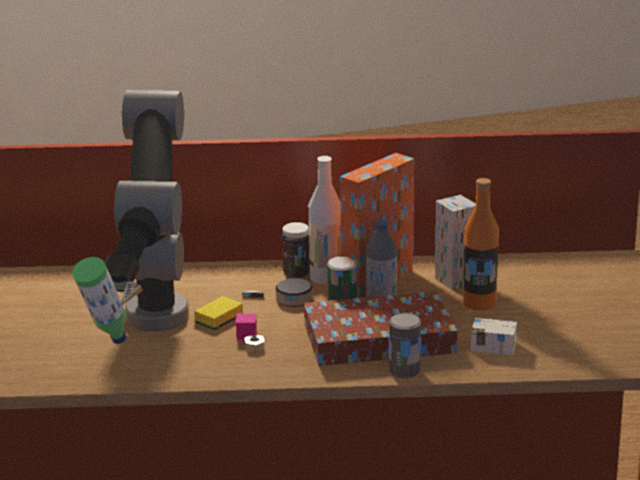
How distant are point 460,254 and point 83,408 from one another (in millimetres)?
1151

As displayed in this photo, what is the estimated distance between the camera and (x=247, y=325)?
3.299m

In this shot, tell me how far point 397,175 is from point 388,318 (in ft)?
1.223

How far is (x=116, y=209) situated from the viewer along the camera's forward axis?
3.020 meters

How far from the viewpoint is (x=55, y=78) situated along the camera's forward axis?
6.637 meters

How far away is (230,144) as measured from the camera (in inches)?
146.07

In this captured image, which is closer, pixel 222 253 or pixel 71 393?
pixel 71 393

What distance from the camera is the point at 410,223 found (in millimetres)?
3559

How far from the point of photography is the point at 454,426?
4064mm

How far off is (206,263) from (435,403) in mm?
781

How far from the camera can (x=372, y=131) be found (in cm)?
716.7

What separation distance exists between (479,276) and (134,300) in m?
0.778

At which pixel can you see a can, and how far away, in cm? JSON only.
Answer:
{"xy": [342, 278], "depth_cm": 336.3}

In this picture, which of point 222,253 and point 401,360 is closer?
point 401,360

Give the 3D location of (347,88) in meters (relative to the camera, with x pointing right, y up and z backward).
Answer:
(0.128, 0.708, -7.078)

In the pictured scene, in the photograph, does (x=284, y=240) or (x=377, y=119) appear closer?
(x=284, y=240)

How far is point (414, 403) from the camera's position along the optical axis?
13.222 feet

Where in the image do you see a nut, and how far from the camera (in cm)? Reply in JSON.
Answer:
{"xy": [254, 343], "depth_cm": 325.5}

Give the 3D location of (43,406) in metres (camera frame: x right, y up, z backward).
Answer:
(-0.568, -0.342, -3.115)
